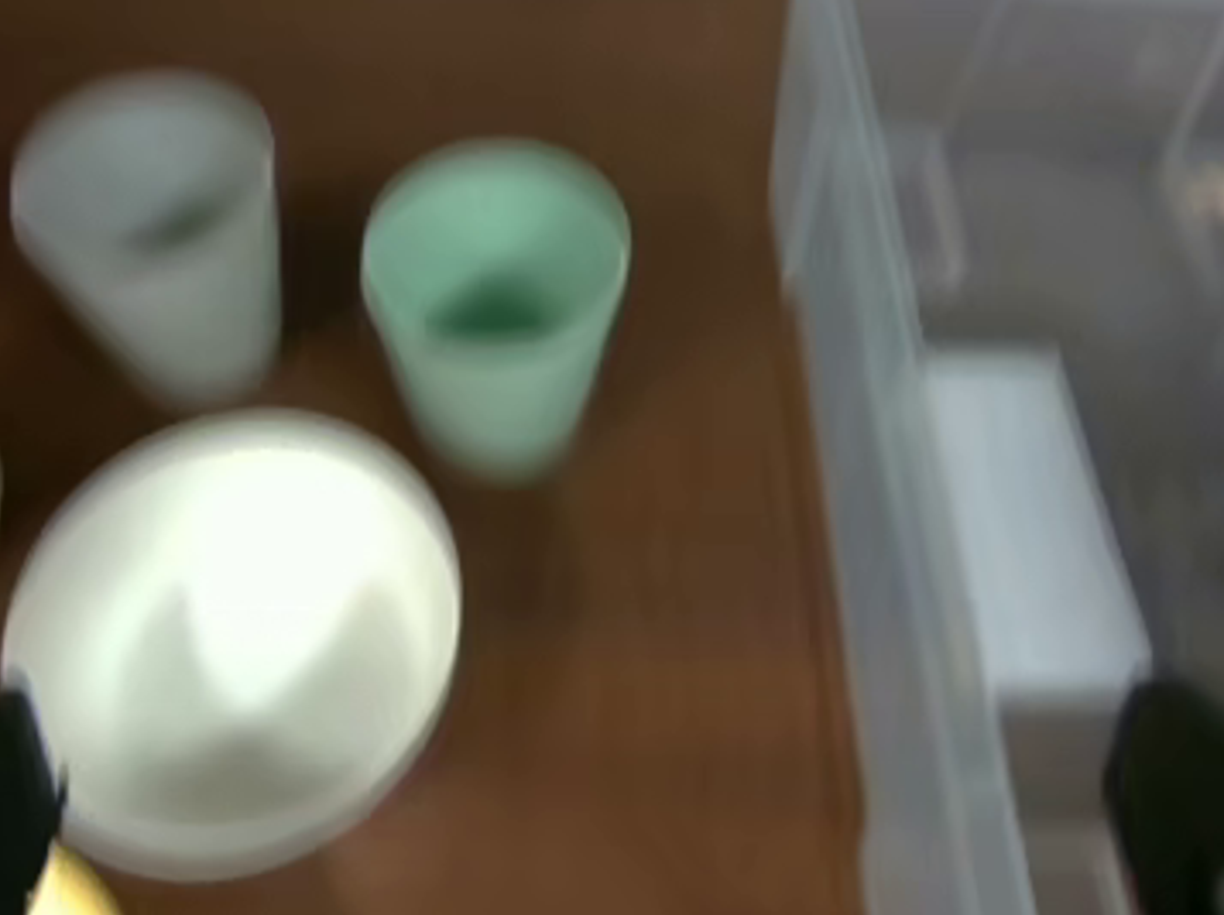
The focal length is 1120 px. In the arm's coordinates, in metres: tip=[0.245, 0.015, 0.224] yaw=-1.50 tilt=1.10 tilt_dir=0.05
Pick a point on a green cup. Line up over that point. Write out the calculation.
Green cup: pixel (495, 241)
Spot straight below the gripper: below the image
Error right in the image ≈ -0.023 m
Error up in the image ≈ 0.221 m
Image right, in the arm's axes = (cos(yaw), sin(yaw)) = (cos(-1.50), sin(-1.50)) = (0.071, -0.997)
Image up, in the arm's axes = (-sin(yaw), cos(yaw)) = (0.997, 0.071)
Move = error right × image right + error up × image up = -0.023 × (0.071, -0.997) + 0.221 × (0.997, 0.071) = (0.219, 0.039) m
Target = tip + move = (0.245, 0.015) + (0.219, 0.039) = (0.464, 0.054) m
Distance to move = √(0.219² + 0.039²) = 0.222 m
Lined up before the move (within 0.02 m)? 0.222 ≥ 0.02, so no
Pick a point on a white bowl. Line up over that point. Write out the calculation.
White bowl: pixel (234, 608)
Spot straight below the gripper: below the image
Error right in the image ≈ -0.099 m
Error up in the image ≈ 0.109 m
Image right, in the arm's axes = (cos(yaw), sin(yaw)) = (cos(-1.50), sin(-1.50)) = (0.071, -0.997)
Image up, in the arm's axes = (-sin(yaw), cos(yaw)) = (0.997, 0.071)
Move = error right × image right + error up × image up = -0.099 × (0.071, -0.997) + 0.109 × (0.997, 0.071) = (0.102, 0.106) m
Target = tip + move = (0.245, 0.015) + (0.102, 0.106) = (0.347, 0.121) m
Distance to move = √(0.102² + 0.106²) = 0.147 m
Lined up before the move (within 0.02 m)? 0.147 ≥ 0.02, so no
